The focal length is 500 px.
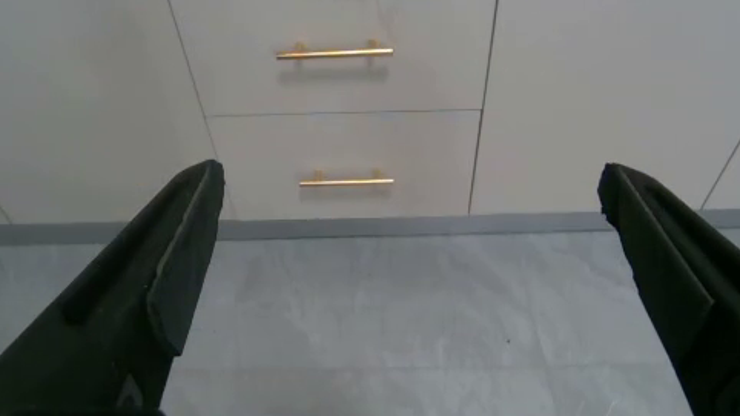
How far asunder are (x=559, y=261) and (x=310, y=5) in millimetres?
631

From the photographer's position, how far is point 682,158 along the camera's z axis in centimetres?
85.3

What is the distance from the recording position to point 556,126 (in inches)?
30.76

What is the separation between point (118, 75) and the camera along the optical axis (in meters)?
0.70

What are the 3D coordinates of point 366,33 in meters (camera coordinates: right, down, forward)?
(-0.005, -0.233, 0.657)

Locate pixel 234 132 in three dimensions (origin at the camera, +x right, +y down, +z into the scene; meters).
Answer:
(-0.209, -0.117, 0.774)

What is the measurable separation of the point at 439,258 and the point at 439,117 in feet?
0.98

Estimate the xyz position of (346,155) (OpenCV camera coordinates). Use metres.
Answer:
(-0.038, -0.085, 0.811)

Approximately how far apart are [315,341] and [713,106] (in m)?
0.74

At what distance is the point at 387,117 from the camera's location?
757 mm

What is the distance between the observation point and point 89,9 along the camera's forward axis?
2.059 feet

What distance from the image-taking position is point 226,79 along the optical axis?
70.2 cm

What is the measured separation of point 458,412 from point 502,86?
1.615 ft

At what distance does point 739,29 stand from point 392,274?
653 mm

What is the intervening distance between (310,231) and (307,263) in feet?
0.21

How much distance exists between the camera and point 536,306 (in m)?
0.87

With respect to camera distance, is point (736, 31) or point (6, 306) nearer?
point (736, 31)

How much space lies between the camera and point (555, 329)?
837 millimetres

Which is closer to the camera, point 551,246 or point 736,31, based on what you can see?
point 736,31

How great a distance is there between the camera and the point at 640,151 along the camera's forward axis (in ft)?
2.73
